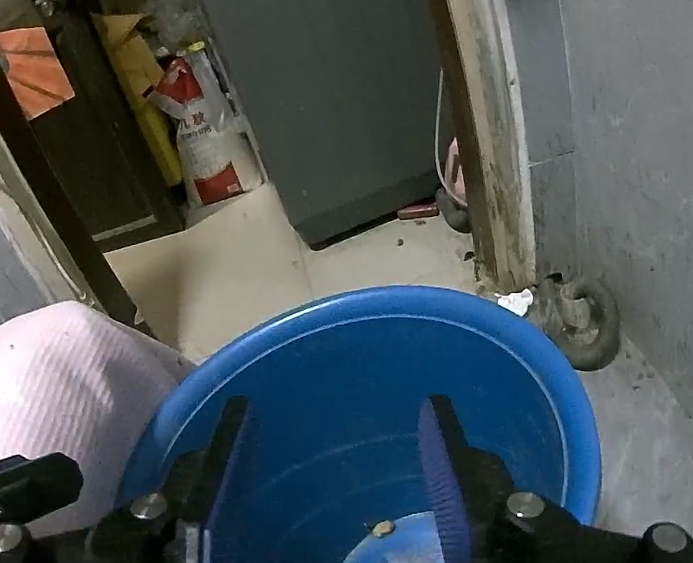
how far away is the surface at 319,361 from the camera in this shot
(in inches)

~13.9 inches

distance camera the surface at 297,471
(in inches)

~15.5 inches

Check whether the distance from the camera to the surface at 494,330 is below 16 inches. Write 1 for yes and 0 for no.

1

